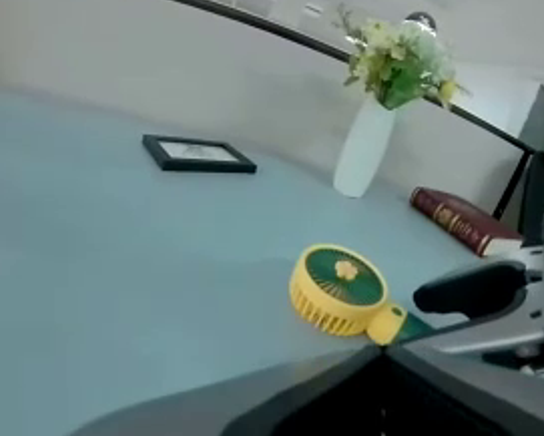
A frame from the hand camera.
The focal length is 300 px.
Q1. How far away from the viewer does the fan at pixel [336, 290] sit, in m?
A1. about 0.213 m

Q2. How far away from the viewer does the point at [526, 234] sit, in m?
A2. about 0.671 m

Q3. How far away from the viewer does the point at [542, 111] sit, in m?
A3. about 2.977 m

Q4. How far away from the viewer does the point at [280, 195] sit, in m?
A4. about 0.453 m

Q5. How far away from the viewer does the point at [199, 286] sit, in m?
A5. about 0.245 m

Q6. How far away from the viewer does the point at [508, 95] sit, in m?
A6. about 3.193 m

